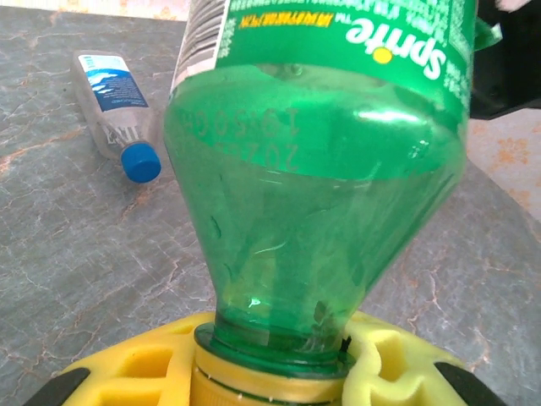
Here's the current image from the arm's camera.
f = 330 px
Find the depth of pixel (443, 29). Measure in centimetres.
about 5.6 centimetres
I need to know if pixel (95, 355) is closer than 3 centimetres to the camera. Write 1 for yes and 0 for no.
0
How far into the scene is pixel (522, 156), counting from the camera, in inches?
about 23.0 inches
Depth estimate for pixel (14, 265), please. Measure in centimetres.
about 22.9 centimetres
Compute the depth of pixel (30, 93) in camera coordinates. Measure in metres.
about 0.335 metres
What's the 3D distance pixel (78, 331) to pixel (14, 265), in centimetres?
about 6.7 centimetres
